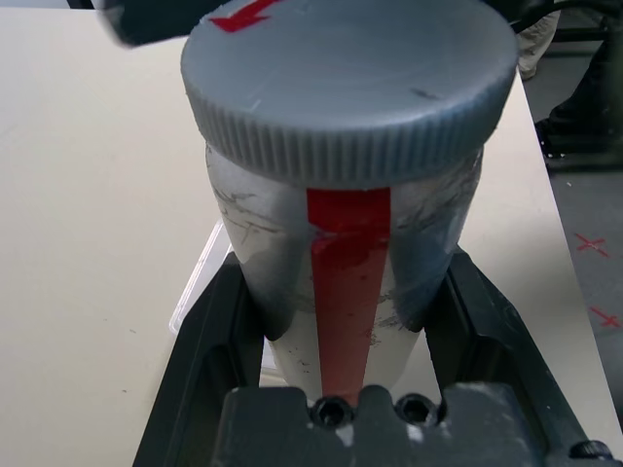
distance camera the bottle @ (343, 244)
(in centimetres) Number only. 6.4
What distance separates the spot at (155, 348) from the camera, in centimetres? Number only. 24.8
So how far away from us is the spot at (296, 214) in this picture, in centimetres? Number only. 6.1
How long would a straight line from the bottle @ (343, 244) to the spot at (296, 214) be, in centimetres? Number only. 1.0
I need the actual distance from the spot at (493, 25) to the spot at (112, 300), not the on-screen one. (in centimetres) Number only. 28.6
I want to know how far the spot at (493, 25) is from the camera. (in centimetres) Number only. 5.8
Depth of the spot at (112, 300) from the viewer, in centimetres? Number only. 27.4
